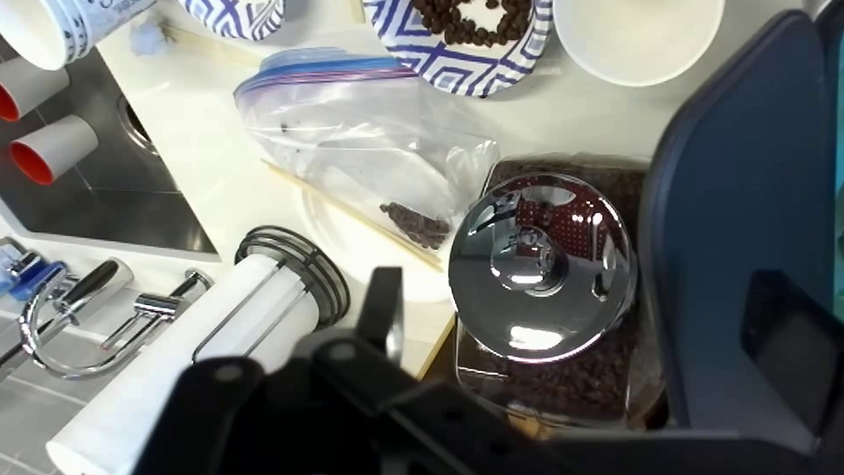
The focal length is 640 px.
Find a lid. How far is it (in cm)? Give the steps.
Position in the image: (541, 266)
Opposite edges: (467, 328), (614, 206)
Size in the image = √((614 - 467)² + (328 - 206)²) = 191 px
Physical size ≈ 12.6 cm
Distance from the camera = focal length · physical size / size in the image = 640 · 12.6 / 191 = 42.2 cm
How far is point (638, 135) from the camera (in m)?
0.503
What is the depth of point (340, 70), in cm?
54.8
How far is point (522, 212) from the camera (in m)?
0.428
